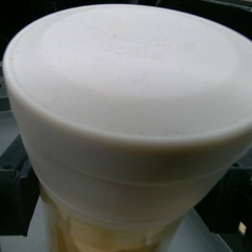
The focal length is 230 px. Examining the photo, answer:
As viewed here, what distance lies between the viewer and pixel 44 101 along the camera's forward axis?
0.045 meters

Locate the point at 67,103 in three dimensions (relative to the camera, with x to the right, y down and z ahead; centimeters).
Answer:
(-1.2, -0.5, 4.6)

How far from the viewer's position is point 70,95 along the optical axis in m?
0.047

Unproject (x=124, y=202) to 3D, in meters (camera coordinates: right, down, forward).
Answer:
(-0.001, 0.018, 0.056)

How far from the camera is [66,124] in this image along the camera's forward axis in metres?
0.043

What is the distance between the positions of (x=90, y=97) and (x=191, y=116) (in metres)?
0.021

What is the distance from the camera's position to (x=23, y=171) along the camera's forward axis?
0.071m

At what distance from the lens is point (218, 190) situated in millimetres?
79

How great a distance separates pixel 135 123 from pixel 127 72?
0.015 meters

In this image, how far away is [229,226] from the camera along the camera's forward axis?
0.082 meters

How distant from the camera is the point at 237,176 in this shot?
0.078 metres

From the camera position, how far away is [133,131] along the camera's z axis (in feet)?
0.145
